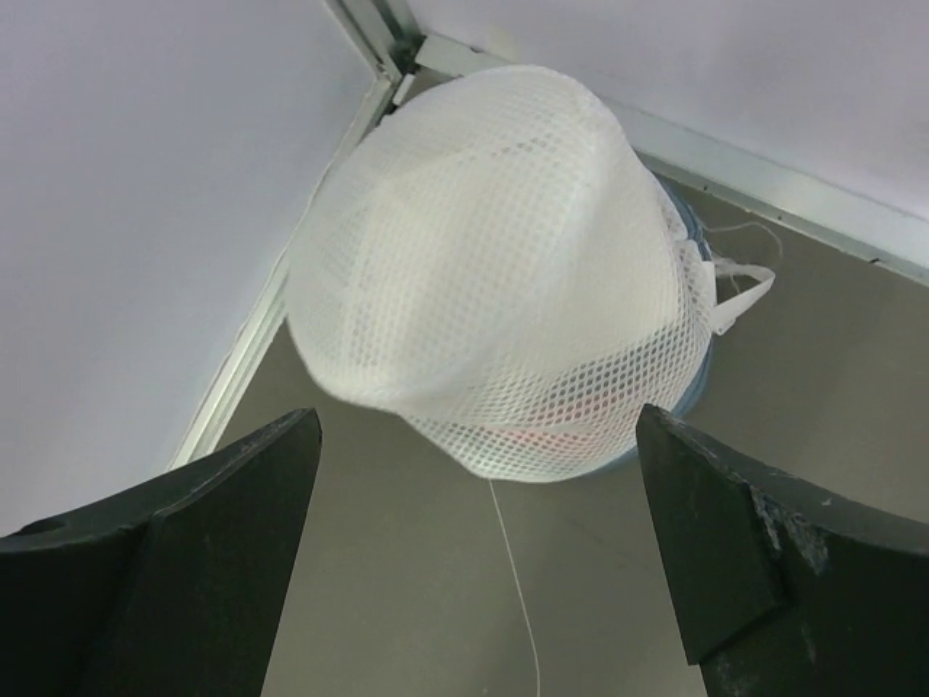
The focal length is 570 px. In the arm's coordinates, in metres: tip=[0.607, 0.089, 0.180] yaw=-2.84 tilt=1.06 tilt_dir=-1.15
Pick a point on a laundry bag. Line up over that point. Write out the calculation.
Laundry bag: at (501, 286)
Going straight down, the gripper lands at: (523, 434)
Offset right in the picture ≈ 0.000 m
Offset up in the picture ≈ 0.048 m
Picture right, in the arm's axes = (cos(yaw), sin(yaw)) = (cos(-2.84), sin(-2.84)) = (-0.955, -0.297)
Picture up, in the arm's axes = (-sin(yaw), cos(yaw)) = (0.297, -0.955)
Move = offset right · picture right + offset up · picture up = 0.000 · (-0.955, -0.297) + 0.048 · (0.297, -0.955) = (0.014, -0.046) m
New position = tip + move = (0.607, 0.089) + (0.014, -0.046) = (0.621, 0.043) m
Distance to move = √(0.014² + (-0.046)²) = 0.048 m
Lined up before moving (within 0.02 m)? 0.048 ≥ 0.02, so no
